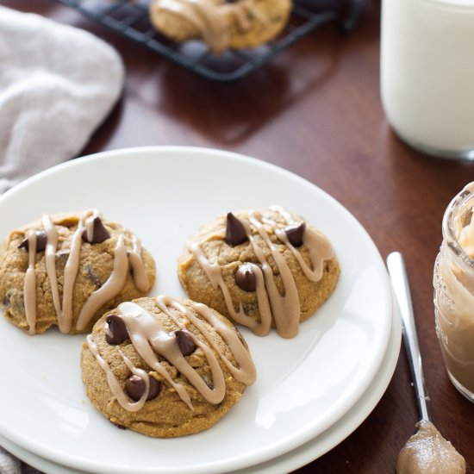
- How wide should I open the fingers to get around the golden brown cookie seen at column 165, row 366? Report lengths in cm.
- about 5.9 cm
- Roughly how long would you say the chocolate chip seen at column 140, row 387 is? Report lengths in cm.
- about 1.1 cm
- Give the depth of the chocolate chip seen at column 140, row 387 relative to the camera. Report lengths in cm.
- about 37.5 cm
